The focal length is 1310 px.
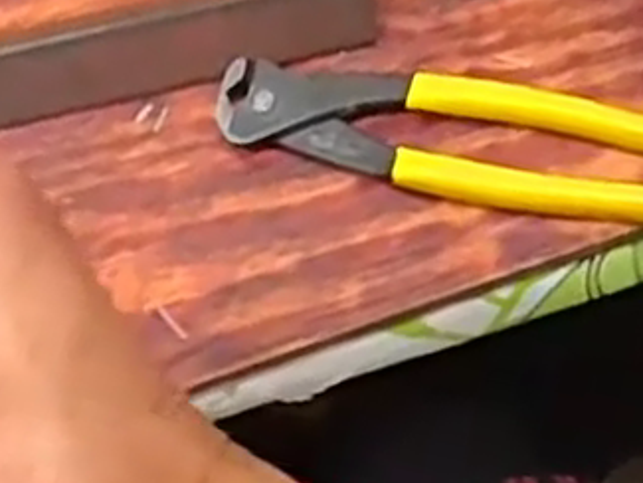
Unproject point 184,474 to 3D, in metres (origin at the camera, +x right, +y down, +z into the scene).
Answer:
(-0.021, 0.036, 0.213)

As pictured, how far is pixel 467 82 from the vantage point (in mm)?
435

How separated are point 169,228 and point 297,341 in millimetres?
57

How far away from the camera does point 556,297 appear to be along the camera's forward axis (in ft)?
1.479

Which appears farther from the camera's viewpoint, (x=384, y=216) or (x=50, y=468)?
(x=384, y=216)

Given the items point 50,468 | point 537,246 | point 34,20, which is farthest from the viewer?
point 34,20

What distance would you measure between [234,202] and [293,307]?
41 mm

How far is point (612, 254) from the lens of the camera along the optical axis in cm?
44.2

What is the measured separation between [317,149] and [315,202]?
1.8cm

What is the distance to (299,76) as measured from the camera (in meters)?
0.440

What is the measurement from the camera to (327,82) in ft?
1.444

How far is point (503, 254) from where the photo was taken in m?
0.423

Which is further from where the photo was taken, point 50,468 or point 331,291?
point 331,291

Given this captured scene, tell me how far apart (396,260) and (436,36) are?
0.269 ft

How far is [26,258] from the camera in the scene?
0.715 feet

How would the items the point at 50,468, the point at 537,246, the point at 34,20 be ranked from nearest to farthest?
the point at 50,468 → the point at 537,246 → the point at 34,20

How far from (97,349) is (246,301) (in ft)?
0.704

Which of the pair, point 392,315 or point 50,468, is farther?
point 392,315

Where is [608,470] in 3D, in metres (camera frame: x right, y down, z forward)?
(0.192, 0.153, 0.875)

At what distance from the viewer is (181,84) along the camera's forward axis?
0.451m

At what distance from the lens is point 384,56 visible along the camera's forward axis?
1.473ft

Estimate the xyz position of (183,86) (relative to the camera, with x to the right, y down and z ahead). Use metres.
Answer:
(-0.046, -0.053, 0.451)

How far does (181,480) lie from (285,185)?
236 millimetres
